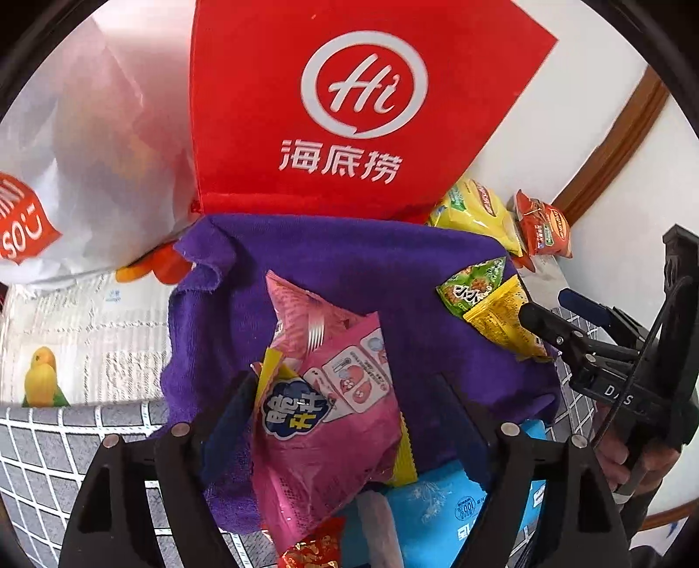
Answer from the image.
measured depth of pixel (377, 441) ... 3.9 in
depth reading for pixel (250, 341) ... 7.4 in
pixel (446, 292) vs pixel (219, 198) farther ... pixel (446, 292)
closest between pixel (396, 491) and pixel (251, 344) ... pixel (396, 491)
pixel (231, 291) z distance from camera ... 7.7 in
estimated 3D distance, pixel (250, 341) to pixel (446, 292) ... 7.4 in
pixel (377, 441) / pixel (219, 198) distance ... 8.0 in
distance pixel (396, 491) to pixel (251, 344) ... 5.4 in
